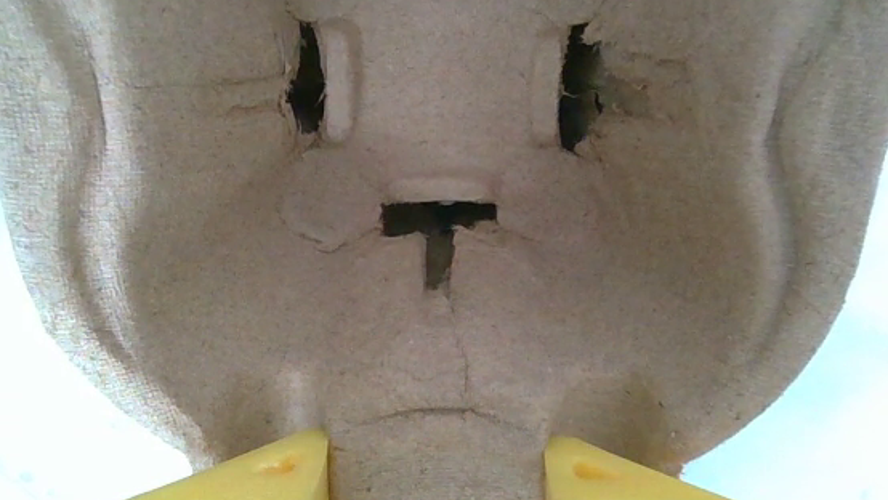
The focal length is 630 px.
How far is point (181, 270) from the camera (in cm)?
8.8
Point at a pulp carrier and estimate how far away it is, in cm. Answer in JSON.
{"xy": [433, 141], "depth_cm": 11.3}
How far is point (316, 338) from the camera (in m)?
0.094
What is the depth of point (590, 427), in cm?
9.1
